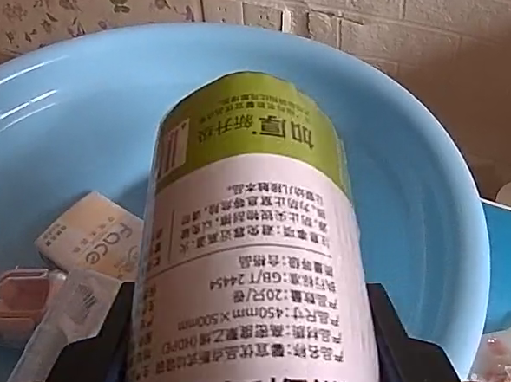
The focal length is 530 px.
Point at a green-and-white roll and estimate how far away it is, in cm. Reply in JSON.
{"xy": [249, 325], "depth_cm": 8.2}
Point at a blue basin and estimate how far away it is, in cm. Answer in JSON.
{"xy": [457, 219], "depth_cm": 16.0}
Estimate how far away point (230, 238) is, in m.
0.092
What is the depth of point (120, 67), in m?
0.270
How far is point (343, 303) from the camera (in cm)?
9.0
